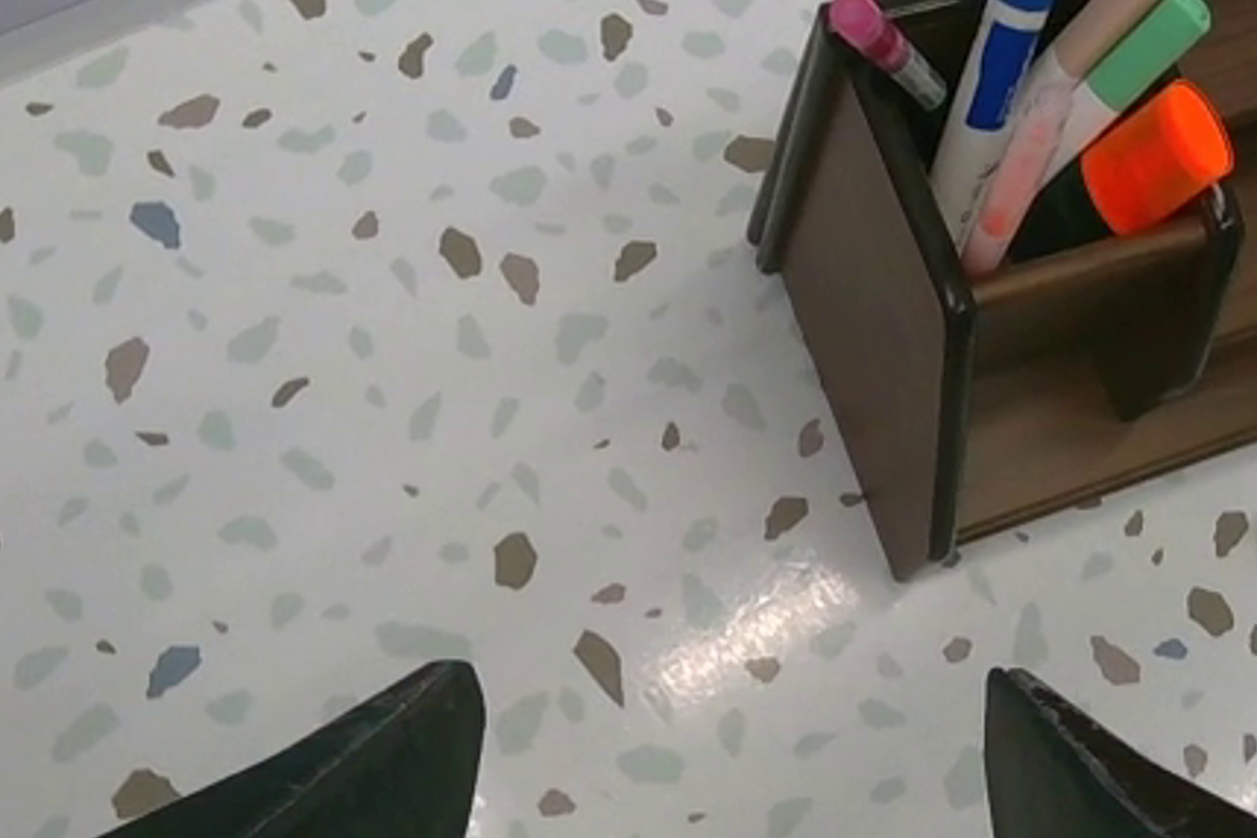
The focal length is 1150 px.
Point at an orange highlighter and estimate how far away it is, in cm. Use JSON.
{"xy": [1167, 153], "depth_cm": 27.5}
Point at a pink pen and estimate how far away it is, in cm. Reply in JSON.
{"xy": [854, 16], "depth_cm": 24.8}
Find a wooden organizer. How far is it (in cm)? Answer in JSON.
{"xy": [1114, 361], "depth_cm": 35.2}
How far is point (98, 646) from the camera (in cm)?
35.4
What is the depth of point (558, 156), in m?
0.415
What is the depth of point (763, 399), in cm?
40.1
